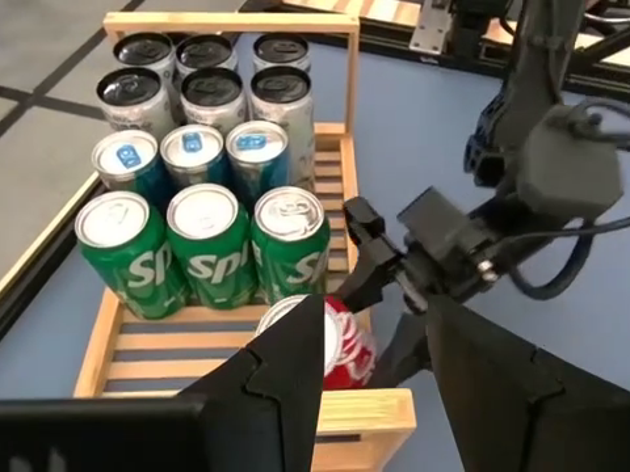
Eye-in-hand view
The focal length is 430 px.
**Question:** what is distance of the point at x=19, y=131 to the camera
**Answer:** 188.8 cm

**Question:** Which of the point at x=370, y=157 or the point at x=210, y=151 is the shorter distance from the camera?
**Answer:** The point at x=210, y=151

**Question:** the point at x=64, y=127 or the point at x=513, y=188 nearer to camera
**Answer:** The point at x=513, y=188

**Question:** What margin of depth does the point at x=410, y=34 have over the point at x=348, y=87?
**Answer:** 21.7 cm

